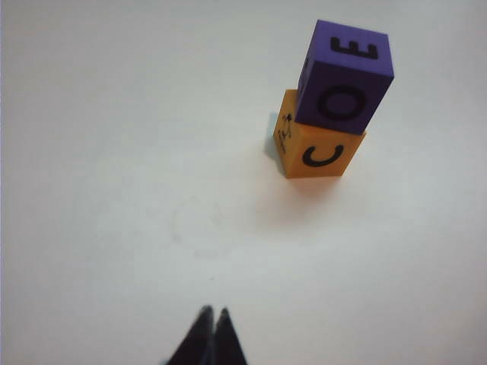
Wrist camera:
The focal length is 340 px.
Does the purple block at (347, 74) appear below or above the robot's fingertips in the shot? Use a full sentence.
In the shot, the purple block at (347, 74) is above the robot's fingertips.
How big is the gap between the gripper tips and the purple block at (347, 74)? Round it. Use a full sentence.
The purple block at (347, 74) is located 0.17 m from the end effector's fingertips.
